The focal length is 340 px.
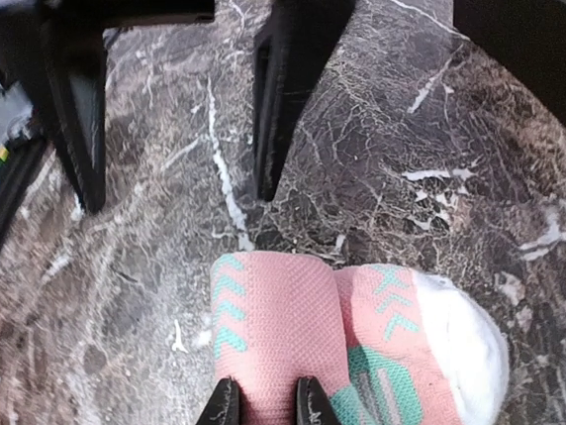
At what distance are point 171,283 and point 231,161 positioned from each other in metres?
0.083

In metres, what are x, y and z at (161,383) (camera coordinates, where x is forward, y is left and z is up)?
(0.130, 0.053, -0.076)

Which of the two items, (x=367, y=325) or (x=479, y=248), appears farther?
(x=479, y=248)

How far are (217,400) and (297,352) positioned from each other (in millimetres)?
27

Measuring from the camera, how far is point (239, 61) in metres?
0.284

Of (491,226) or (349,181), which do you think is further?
(349,181)

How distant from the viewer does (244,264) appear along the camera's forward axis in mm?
104

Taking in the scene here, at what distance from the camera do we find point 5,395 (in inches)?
5.26

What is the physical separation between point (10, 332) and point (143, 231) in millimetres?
119

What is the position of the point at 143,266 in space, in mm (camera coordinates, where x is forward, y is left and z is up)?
(171, 75, -29)

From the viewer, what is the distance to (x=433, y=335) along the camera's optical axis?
0.099m

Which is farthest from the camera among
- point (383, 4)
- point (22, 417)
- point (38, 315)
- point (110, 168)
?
point (383, 4)

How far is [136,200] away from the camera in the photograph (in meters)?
0.203

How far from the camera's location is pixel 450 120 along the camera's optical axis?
18.8 cm

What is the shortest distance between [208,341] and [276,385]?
0.210 ft

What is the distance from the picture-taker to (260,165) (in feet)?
0.375

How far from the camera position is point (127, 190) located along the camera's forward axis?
0.691 feet
